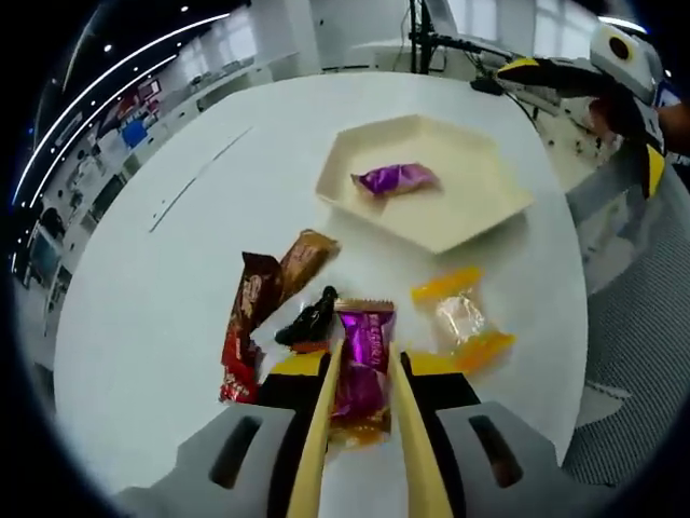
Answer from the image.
The depth of the purple-wrapped candy located at (362, 366) is 0.126 metres.
From the viewpoint of this photo, the hexagonal tray located at (474, 210) is 0.196 metres away.
The distance from the camera to the spot at pixel (519, 300) comes out to 0.149 metres.
From the camera, the spot at pixel (184, 289) is more distant than the spot at pixel (500, 354) by 0.058 metres.
From the lens, the spot at pixel (423, 177) is about 0.206 metres away.
